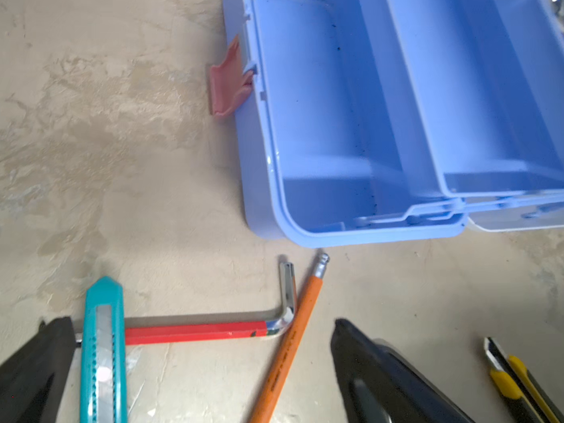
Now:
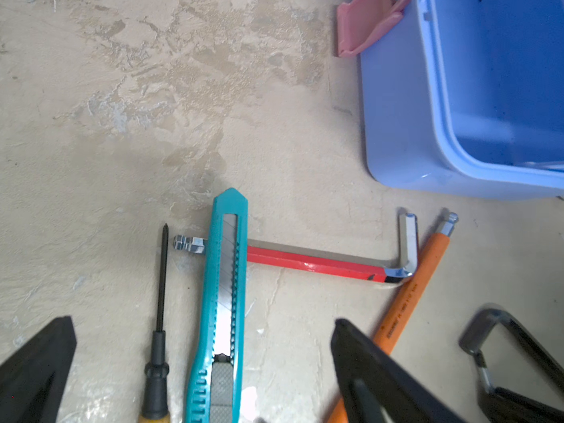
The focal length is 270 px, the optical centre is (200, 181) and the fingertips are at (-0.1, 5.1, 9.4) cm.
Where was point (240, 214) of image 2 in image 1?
[113, 303]
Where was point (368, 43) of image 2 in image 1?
[232, 108]
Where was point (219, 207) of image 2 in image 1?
[90, 301]
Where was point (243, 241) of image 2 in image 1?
[119, 331]
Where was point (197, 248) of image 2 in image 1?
[75, 343]
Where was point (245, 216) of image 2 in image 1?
[120, 303]
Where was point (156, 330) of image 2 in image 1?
out of view
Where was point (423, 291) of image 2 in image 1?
[301, 337]
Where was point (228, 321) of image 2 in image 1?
[110, 418]
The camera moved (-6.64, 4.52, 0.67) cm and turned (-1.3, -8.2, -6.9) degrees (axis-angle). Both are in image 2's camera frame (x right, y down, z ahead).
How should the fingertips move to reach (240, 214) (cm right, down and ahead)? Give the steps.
In image 1: (113, 303)
Lens distortion: small
Corrected for the turn = (113, 303) rotated by (1.3, 8.2, 6.9) degrees = (142, 283)
Parallax in x = 142 - 240 = -98 px
Pixels from centre = 142 - 200 = -58 px
Depth = (focal length * move right - pixels from centre * move ahead) / parallax = (270 * (-6.64) - (-58) * 0.67) / (-98) = (-1792.8 - (-38.86)) / (-98) = -1753.94 / (-98) = 17.9 cm
Right of the camera ≈ 2.6 cm
Down from the camera ≈ 2.0 cm
From the fingertips = (right, down, depth) - fingertips = (2.6, 2.0, 17.9) - (-0.1, 5.1, 9.4) = (2.7, -3.1, 8.5) cm
Would closing now pinch that exact spot? no
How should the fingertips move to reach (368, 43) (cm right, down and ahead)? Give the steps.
In image 1: (232, 108)
Lens distortion: small
Corrected for the turn = (232, 108) rotated by (1.3, 8.2, 6.9) degrees = (282, 106)
Parallax in x = 282 - 368 = -86 px
Pixels from centre = 282 - 200 = 82 px
Depth = (focal length * move right - pixels from centre * move ahead) / parallax = (270 * (-6.64) - 82 * 0.67) / (-86) = (-1792.8 - 54.94) / (-86) = -1847.74 / (-86) = 21.5 cm
Right of the camera ≈ 13.5 cm
Down from the camera ≈ -10.3 cm
From the fingertips = (right, down, depth) - fingertips = (13.5, -10.3, 21.5) - (-0.1, 5.1, 9.4) = (13.6, -15.4, 12.1) cm
Would closing now pinch that exact spot? no
